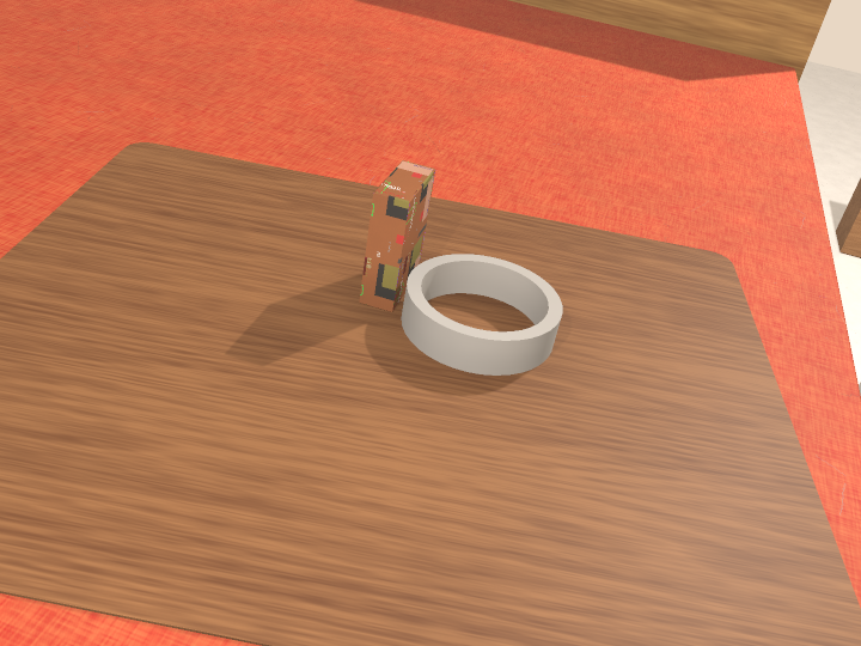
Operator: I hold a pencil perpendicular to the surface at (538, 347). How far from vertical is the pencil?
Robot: 90 degrees
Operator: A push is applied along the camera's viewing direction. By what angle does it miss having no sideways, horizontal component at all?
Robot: 56 degrees
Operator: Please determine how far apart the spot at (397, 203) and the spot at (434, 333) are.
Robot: 7.5 centimetres
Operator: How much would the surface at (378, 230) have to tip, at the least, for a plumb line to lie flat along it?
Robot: 0 degrees
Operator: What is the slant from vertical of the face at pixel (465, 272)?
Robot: 0 degrees
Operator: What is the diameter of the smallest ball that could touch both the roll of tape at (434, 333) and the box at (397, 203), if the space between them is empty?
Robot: 0.4 centimetres
